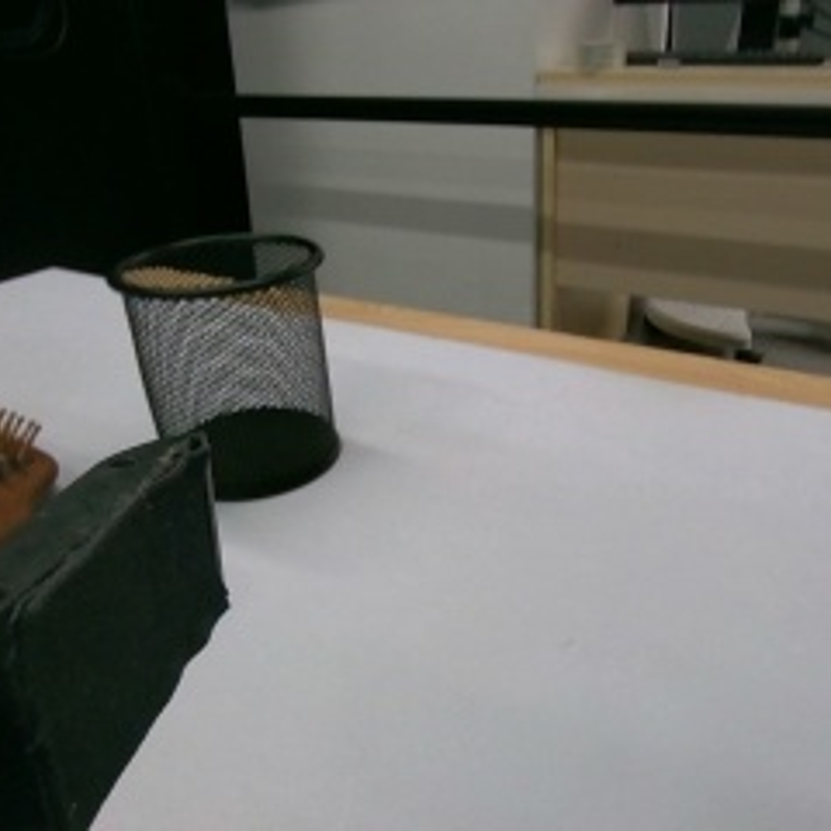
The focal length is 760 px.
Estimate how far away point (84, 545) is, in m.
0.067
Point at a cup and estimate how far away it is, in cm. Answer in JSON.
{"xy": [219, 299], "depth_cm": 29.2}
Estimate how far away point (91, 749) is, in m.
0.066
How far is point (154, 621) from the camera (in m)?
0.078
